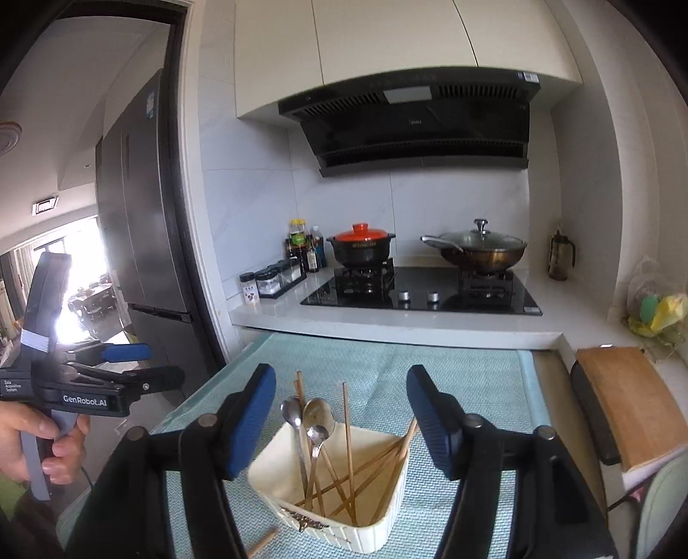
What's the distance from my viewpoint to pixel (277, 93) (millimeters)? Roughly 718 millimeters from the viewpoint.
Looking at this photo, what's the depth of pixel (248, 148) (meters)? 0.904 meters from the camera.
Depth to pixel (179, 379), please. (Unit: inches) 7.2 inches, roughly.
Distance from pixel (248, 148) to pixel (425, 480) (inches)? I get 46.3 inches.
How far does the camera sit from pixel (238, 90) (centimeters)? About 75.7 centimeters from the camera.
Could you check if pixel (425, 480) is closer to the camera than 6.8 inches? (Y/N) N
